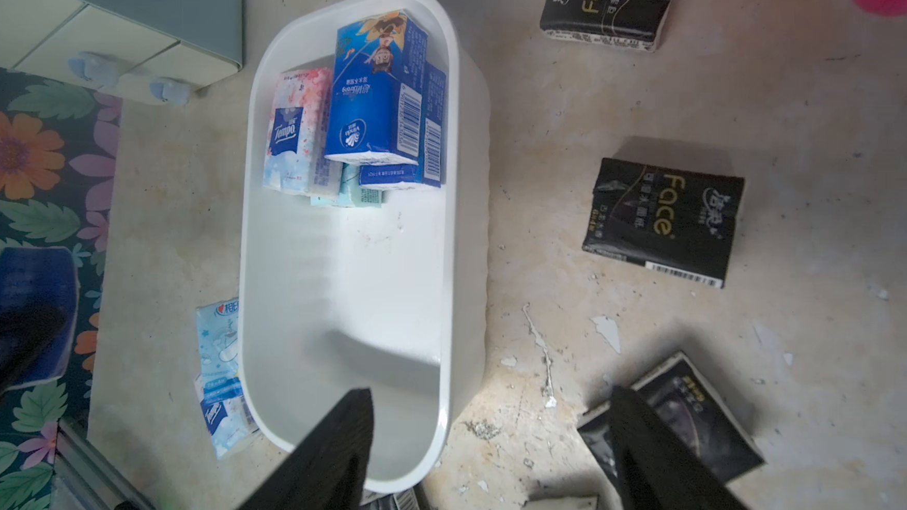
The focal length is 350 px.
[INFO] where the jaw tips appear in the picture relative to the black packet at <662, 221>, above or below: below
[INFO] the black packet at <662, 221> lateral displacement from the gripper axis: 8 centimetres to the right
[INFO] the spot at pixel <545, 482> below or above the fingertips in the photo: below
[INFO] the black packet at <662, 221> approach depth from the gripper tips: 8 centimetres
